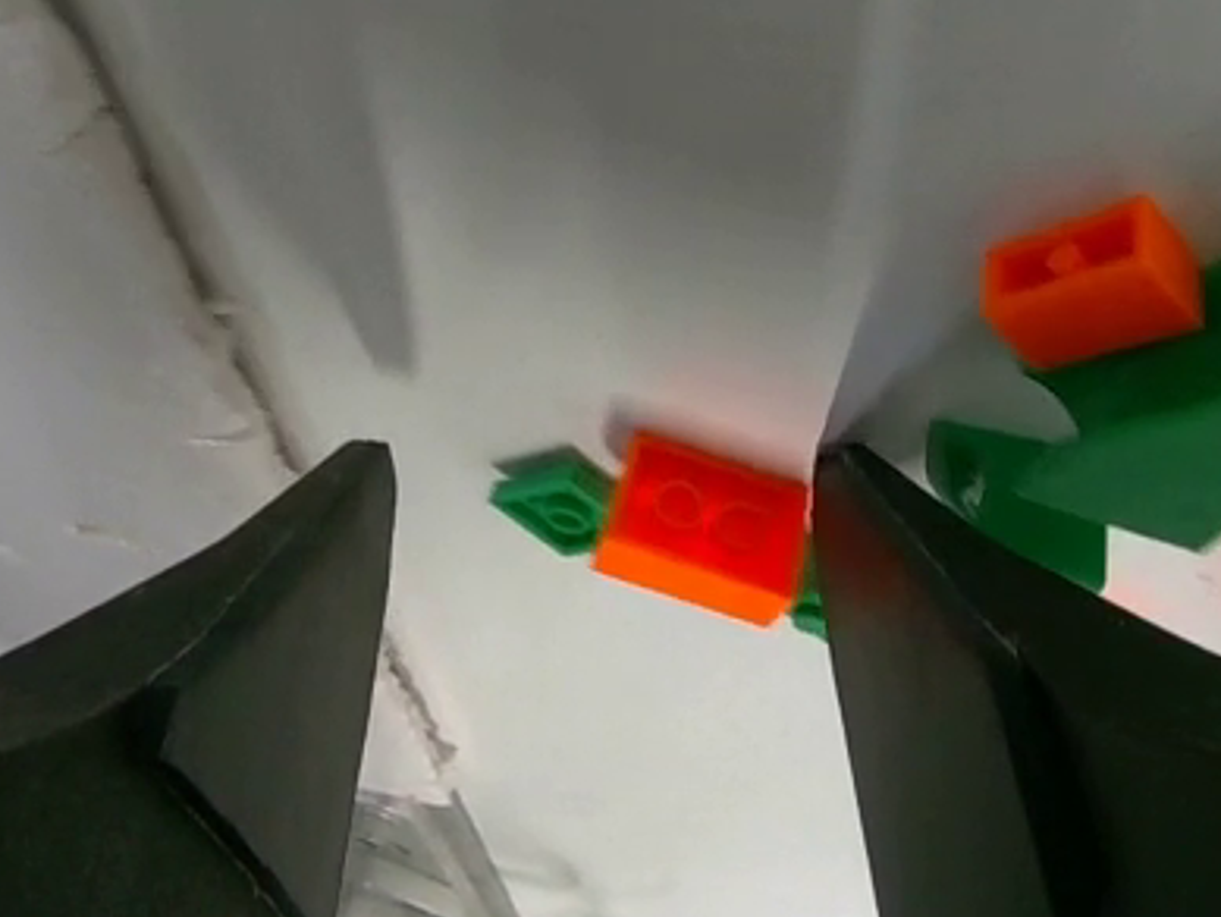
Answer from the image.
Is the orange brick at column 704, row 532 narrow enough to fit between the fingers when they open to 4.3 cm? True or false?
true

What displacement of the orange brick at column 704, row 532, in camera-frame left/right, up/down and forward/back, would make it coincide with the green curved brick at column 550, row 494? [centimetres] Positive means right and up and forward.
(-2.0, 0.2, 1.6)

